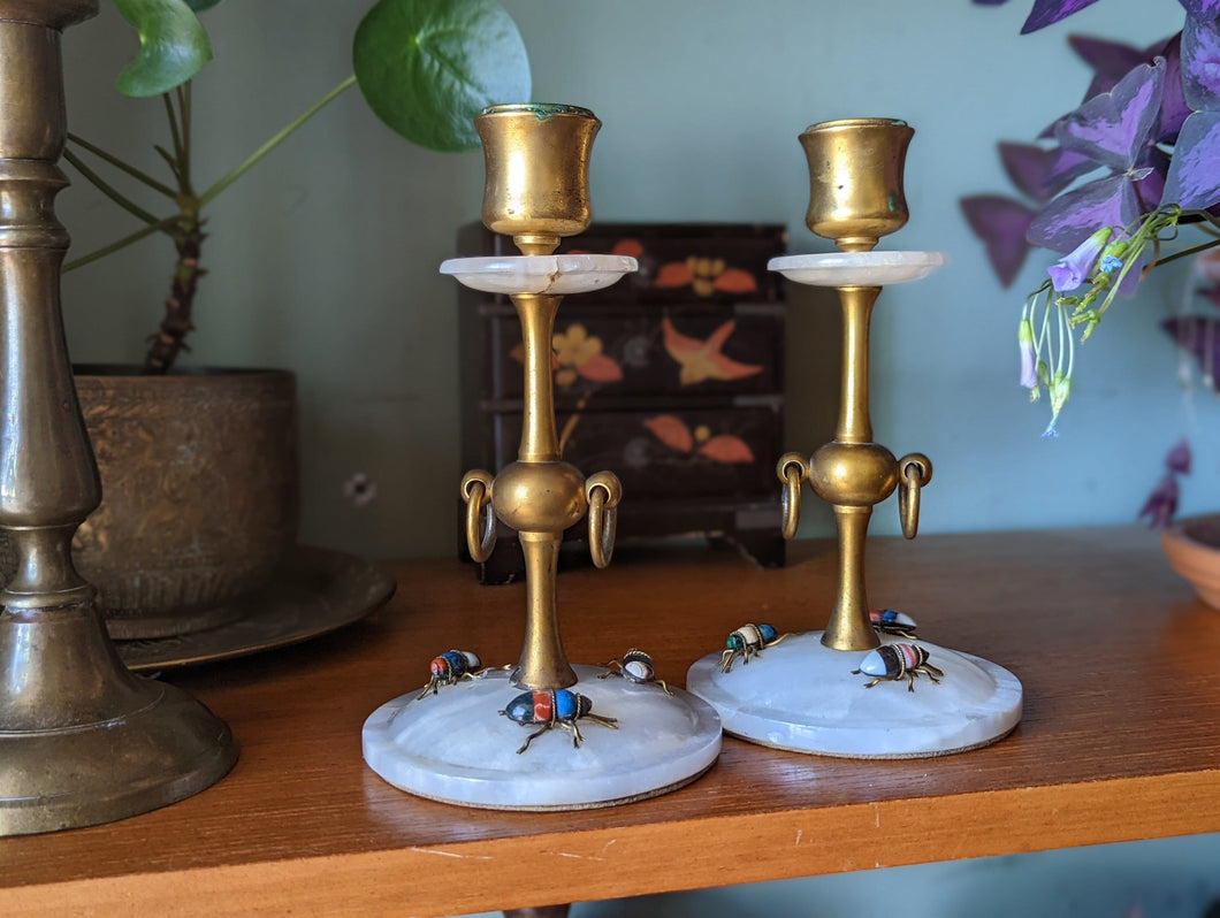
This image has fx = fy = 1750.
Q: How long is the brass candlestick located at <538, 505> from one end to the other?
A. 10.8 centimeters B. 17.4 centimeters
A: B.
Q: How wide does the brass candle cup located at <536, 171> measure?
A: 2.5 centimeters
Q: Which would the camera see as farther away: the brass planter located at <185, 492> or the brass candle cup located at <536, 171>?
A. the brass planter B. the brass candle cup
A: A.
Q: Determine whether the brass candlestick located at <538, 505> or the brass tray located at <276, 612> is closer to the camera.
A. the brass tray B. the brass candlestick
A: B.
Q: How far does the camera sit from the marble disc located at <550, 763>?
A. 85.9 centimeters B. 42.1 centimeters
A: B.
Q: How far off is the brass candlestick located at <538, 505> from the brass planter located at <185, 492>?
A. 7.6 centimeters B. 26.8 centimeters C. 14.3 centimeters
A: C.
